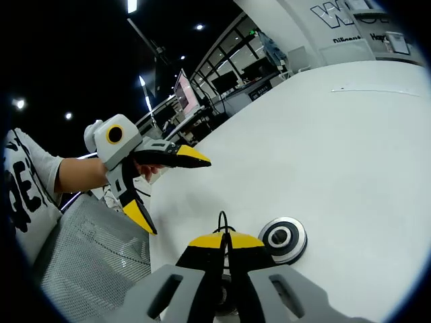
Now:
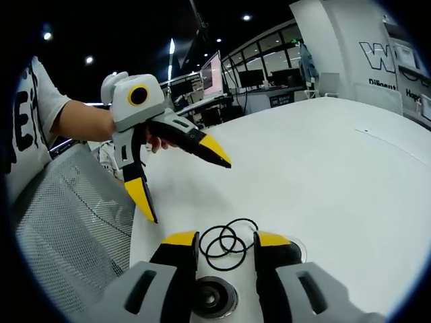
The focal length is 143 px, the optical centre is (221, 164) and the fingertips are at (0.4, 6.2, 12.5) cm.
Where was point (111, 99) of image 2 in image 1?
[95, 145]
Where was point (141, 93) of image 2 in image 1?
[117, 132]
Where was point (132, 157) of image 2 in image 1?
[125, 186]
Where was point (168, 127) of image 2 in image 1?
[148, 152]
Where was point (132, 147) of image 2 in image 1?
[123, 179]
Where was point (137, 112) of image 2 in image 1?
[119, 148]
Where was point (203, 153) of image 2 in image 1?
[184, 161]
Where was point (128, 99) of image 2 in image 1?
[107, 140]
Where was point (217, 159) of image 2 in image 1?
[196, 161]
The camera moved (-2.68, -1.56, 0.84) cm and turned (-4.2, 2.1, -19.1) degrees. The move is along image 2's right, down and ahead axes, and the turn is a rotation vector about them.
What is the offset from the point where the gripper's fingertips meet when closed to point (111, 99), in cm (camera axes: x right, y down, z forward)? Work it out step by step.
Match in image 1: (95, 145)
Lens distortion: too large to triangulate
Estimated depth ≈ 13.5 cm
Right of the camera ≈ -15.0 cm
Down from the camera ≈ -8.9 cm
Offset = (right, down, depth) − fingertips = (-15.0, -8.9, 13.5) − (0.4, 6.2, 12.5) = (-15.4, -15.1, 1.0) cm
Between the fingers? no
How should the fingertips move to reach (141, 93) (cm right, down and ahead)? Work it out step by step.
Match in image 1: (117, 132)
Lens distortion: too large to triangulate
Estimated depth ≈ 14.1 cm
Right of the camera ≈ -9.9 cm
Down from the camera ≈ -8.8 cm
Offset = (right, down, depth) − fingertips = (-9.9, -8.8, 14.1) − (0.4, 6.2, 12.5) = (-10.3, -15.0, 1.6) cm
Between the fingers? no
